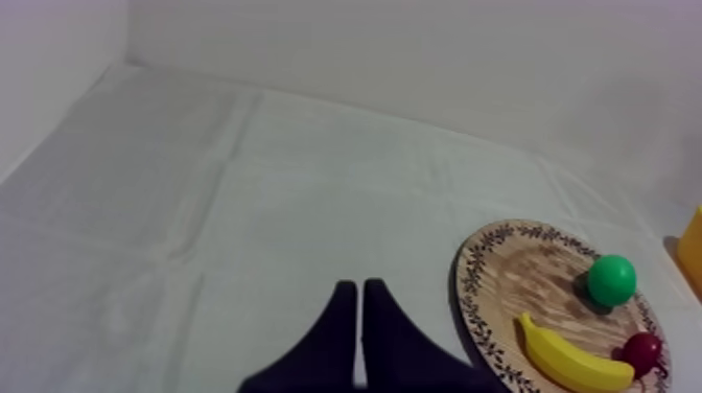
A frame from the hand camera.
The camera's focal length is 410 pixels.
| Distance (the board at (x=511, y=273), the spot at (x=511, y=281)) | 0.014 metres. |
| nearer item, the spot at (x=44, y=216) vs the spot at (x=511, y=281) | The spot at (x=44, y=216). |
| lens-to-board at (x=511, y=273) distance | 0.434 metres. |
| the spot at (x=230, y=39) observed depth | 0.620 metres. |
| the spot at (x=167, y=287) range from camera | 0.308 metres. |
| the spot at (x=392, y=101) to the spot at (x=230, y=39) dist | 0.300 metres. |
